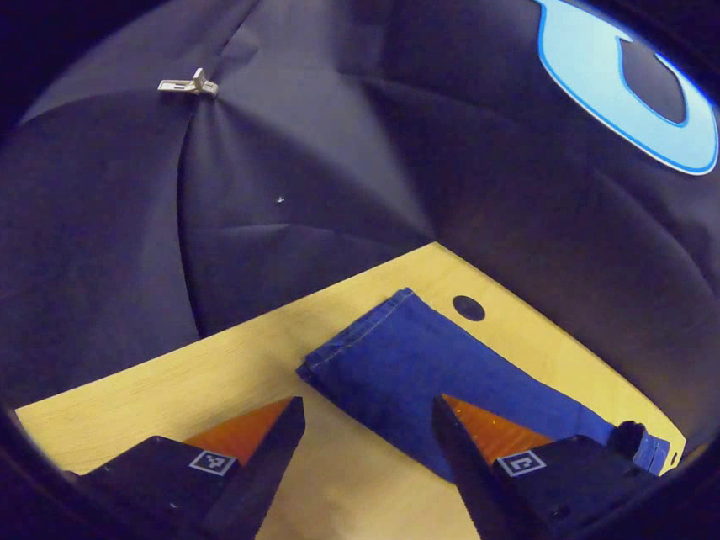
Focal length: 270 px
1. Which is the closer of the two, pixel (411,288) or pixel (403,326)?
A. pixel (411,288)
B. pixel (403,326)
B
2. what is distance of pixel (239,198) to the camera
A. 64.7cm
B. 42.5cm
B
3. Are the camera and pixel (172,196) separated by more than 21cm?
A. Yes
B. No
A
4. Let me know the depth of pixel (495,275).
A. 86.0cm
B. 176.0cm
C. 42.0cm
C
